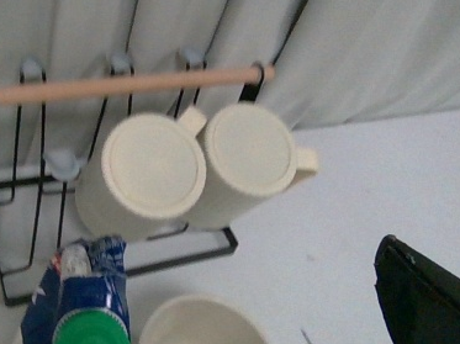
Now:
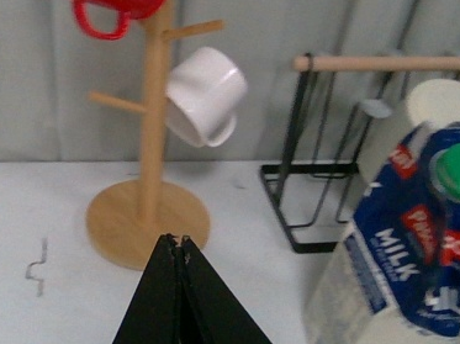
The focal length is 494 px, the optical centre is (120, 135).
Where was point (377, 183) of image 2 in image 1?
[42, 289]
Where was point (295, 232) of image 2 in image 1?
[6, 282]
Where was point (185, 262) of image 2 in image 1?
on the gripper
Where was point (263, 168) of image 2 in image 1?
out of view
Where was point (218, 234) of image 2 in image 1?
out of view
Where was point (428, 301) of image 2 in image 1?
out of view
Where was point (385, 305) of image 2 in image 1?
out of view
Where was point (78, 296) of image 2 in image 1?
out of view
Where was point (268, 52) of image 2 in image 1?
out of view
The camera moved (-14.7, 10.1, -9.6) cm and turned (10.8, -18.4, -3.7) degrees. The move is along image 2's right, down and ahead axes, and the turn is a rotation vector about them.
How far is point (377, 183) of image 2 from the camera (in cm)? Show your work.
Same point in image 1: (42, 289)
Lens distortion: small
With the camera's turn undone = (42, 289) rotated by (-10.8, 18.4, 3.7) degrees = (189, 398)
Parallax in y = 398 - 183 = 215 px
Pixels from centre = 398 - 135 = 263 px
Depth = (focal length × move down - pixels from centre × move ahead) / parallax = (494 × 10.1 - 263 × (-9.6)) / 215 = (4989.4 - (-2524.8)) / 215 = 7514.2 / 215 = 34.9 cm
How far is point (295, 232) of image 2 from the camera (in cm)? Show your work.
Same point in image 1: (6, 282)
Lens distortion: small
With the camera's turn undone = (6, 282) rotated by (-10.8, 18.4, 3.7) degrees = (152, 383)
Parallax in y = 383 - 232 = 151 px
Pixels from centre = 383 - 135 = 248 px
Depth = (focal length × move down - pixels from centre × move ahead) / parallax = (494 × 10.1 - 248 × (-9.6)) / 151 = (4989.4 - (-2380.8)) / 151 = 7370.2 / 151 = 48.8 cm
